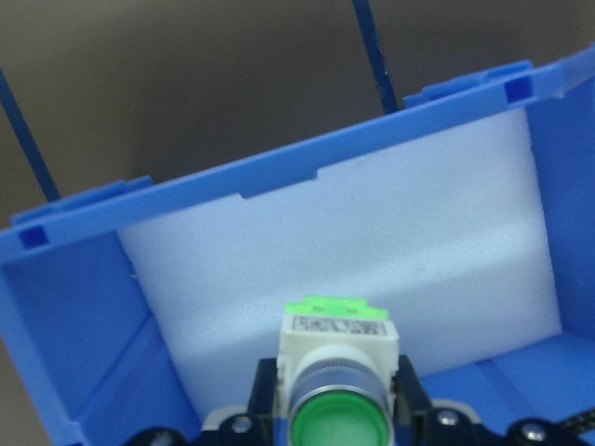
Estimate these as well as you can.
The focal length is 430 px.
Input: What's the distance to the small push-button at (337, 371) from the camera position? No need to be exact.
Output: 134 mm
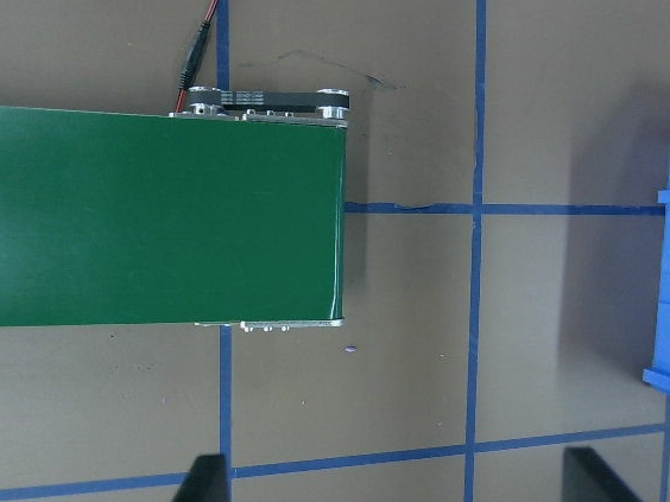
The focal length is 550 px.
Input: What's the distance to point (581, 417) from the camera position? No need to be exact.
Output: 569 mm
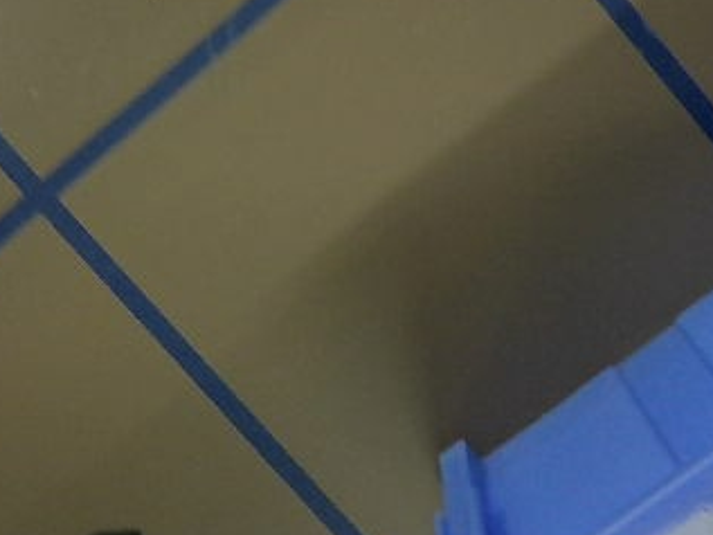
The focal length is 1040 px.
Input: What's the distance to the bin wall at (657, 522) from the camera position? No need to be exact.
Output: 322 mm
